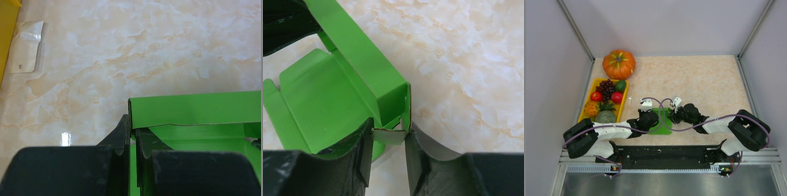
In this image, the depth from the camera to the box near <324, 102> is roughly 19.8 cm.
